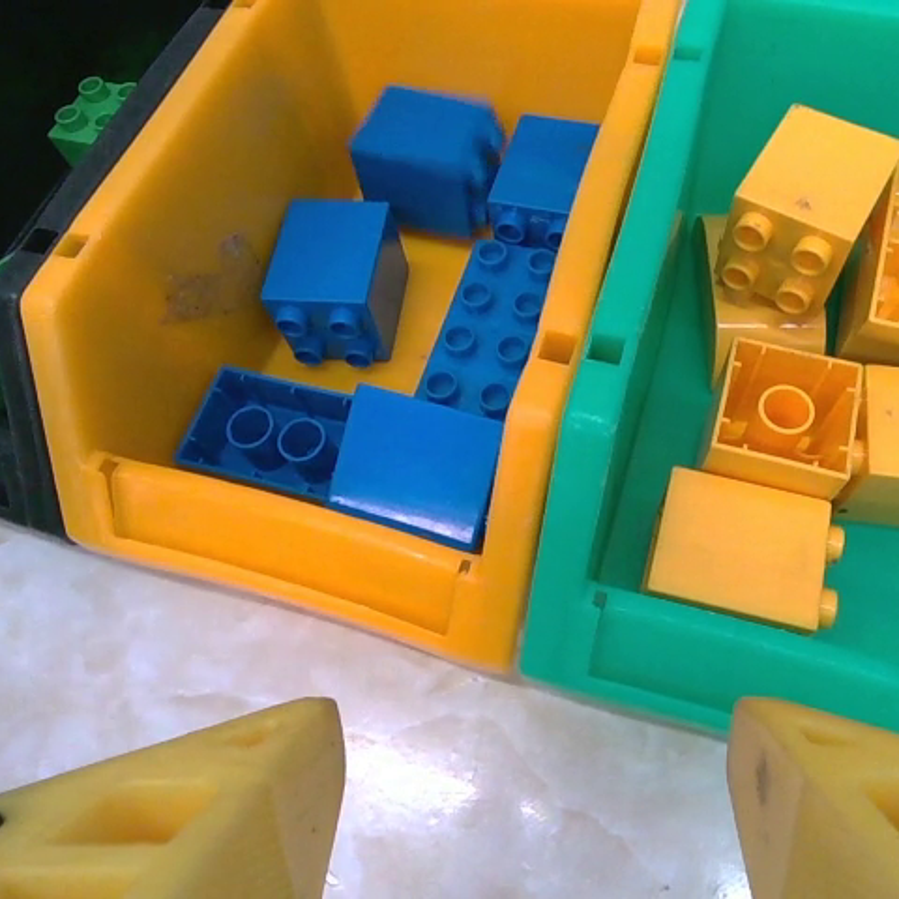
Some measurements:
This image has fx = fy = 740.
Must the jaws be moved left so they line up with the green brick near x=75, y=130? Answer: Yes
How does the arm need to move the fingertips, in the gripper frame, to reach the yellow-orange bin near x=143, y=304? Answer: Left: 9.6 cm, then up: 2.8 cm, then forward: 11.1 cm
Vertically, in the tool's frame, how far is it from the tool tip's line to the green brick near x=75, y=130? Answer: Up: 6.4 cm
